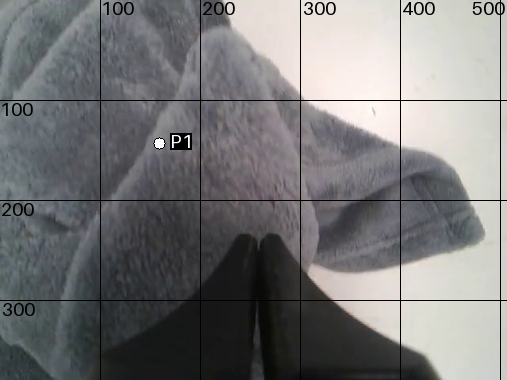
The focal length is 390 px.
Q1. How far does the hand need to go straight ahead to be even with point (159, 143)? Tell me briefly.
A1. Something like 3.3 cm.

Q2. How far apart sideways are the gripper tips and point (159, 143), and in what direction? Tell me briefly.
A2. 3.4 cm to the left to line up with point (159, 143).

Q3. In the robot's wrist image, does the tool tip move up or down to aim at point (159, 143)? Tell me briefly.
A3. Direction: up.

